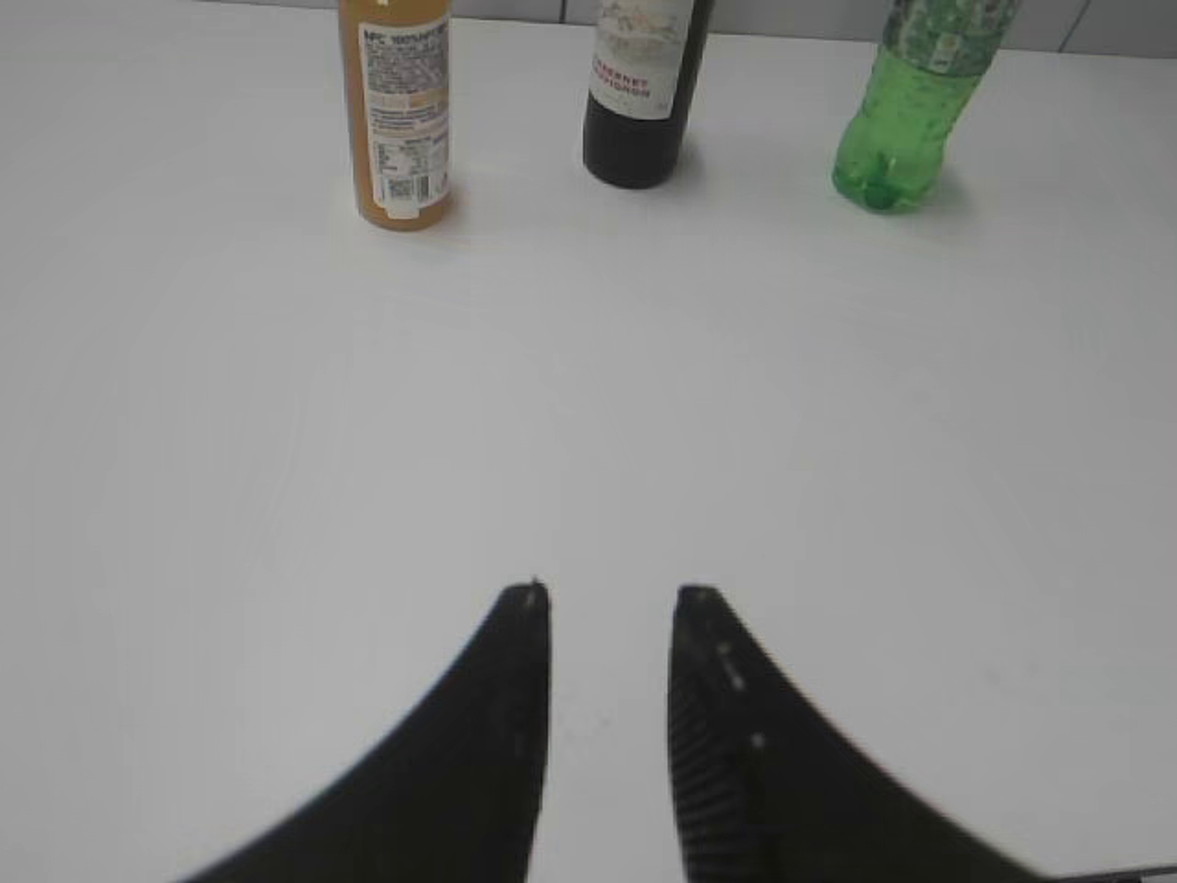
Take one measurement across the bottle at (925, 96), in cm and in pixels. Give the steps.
Real size ≈ 5.2 cm
Endpoints: (874, 72), (961, 113)
Size in pixels = sqrt((961 - 874)^2 + (113 - 72)^2) = 96 px
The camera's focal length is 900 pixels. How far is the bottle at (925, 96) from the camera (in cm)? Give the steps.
Distance = focal length * real size / size in pixels = 900 * 5.2 / 96 = 48.8 cm
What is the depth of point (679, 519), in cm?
38.2
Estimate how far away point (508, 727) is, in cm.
8.3
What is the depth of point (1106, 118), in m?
0.65
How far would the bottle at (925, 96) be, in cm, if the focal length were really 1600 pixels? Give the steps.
Distance = focal length * real size / size in pixels = 1600 * 5.2 / 96 = 86.7 cm
